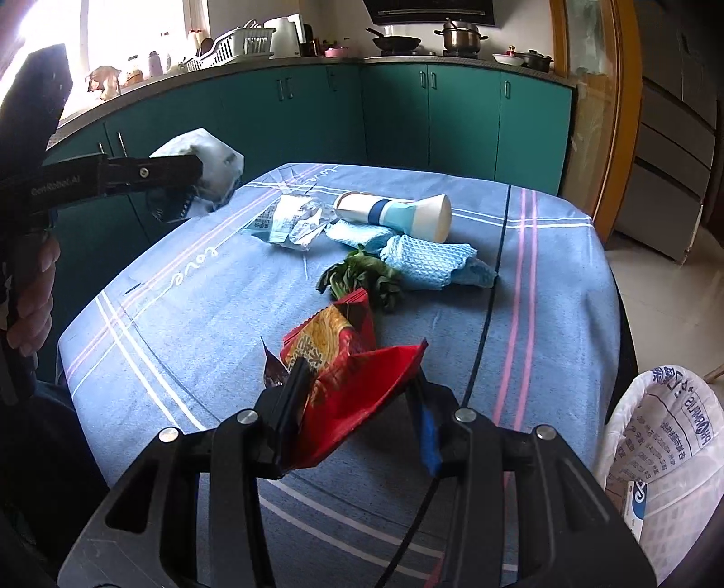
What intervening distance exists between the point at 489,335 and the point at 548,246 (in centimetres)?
13.9

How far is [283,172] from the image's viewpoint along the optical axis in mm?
468

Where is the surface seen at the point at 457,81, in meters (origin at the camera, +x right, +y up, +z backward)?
(0.557, 1.193, -1.160)

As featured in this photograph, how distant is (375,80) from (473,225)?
1.630 meters

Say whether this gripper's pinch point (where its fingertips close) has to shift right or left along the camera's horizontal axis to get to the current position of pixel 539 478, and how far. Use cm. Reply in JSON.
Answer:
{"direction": "right", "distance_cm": 4.5}

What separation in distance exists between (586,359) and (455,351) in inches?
3.93

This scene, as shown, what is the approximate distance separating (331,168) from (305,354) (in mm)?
410

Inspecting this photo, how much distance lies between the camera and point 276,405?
0.268 ft

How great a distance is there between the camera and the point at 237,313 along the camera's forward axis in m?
0.212

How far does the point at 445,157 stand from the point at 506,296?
1631 millimetres

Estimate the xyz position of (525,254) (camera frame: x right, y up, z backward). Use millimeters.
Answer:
(161, 37, -233)

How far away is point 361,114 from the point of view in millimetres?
1513

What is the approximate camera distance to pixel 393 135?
5.139ft

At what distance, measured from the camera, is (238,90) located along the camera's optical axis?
2.370 feet

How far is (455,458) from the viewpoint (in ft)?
0.203

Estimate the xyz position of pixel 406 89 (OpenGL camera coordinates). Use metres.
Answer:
(0.285, 1.215, -1.318)

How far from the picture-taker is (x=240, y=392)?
0.520ft

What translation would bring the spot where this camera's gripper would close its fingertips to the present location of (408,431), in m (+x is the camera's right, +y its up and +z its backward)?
(0.026, -0.037, -0.005)

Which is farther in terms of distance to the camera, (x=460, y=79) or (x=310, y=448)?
(x=460, y=79)

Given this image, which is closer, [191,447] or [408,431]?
[191,447]

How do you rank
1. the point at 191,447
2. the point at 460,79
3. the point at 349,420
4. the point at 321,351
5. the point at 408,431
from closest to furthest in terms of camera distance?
1. the point at 191,447
2. the point at 349,420
3. the point at 321,351
4. the point at 408,431
5. the point at 460,79

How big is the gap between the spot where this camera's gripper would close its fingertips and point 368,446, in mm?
44

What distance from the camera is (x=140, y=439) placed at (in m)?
0.129

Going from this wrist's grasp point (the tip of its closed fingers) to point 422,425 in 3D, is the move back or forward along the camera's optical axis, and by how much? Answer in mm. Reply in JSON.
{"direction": "back", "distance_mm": 51}

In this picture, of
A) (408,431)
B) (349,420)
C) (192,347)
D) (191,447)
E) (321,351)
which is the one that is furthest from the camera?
(192,347)

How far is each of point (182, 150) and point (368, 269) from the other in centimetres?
15.0
